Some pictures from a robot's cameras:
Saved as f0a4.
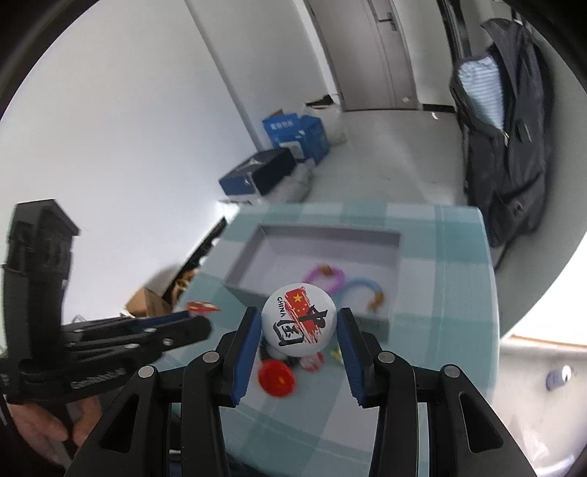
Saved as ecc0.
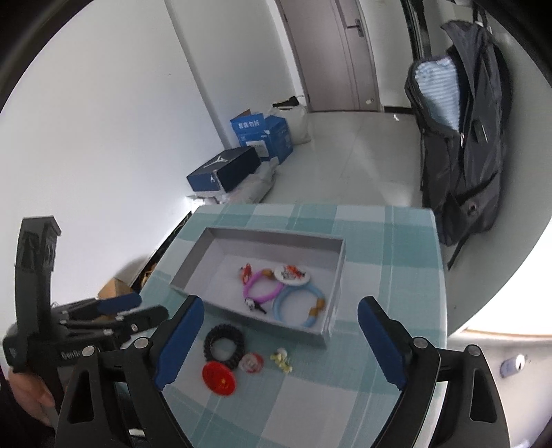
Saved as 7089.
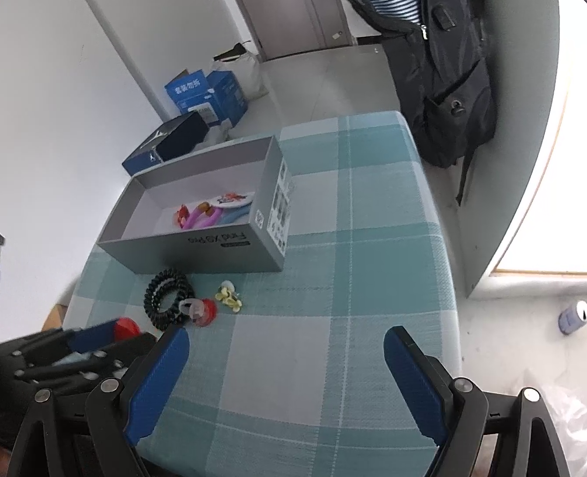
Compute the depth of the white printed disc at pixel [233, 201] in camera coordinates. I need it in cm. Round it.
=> About 25 centimetres.
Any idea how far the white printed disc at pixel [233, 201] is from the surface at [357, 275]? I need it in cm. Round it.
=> Looks like 13 centimetres.
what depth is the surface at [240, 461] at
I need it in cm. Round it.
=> The camera is 13 centimetres from the surface at [240, 461].
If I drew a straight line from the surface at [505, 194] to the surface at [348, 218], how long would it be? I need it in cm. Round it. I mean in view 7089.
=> Close to 31 centimetres.
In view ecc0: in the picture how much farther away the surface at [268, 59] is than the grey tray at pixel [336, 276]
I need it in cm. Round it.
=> The gap is 127 centimetres.
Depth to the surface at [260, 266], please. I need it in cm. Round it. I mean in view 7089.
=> The camera is 21 centimetres from the surface at [260, 266].
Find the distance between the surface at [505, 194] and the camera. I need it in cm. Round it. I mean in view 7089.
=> 32 centimetres.
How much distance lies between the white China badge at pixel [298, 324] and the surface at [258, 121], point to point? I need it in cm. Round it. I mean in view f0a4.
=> My estimate is 146 centimetres.
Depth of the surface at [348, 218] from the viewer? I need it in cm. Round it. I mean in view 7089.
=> The depth is 22 centimetres.
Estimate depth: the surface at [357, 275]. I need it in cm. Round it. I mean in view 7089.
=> Roughly 19 centimetres from the viewpoint.
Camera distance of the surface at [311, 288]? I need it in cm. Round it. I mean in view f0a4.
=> It's about 13 centimetres away.
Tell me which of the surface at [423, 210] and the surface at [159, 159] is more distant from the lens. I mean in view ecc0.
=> It would be the surface at [159, 159].
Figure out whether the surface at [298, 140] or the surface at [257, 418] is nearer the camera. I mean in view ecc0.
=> Looks like the surface at [257, 418].
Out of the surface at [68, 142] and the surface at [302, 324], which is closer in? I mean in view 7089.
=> The surface at [302, 324] is closer.
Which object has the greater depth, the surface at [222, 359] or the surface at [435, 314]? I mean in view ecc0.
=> Farther: the surface at [222, 359]
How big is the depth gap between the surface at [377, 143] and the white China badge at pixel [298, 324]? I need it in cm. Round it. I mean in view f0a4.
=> 125 centimetres, approximately.
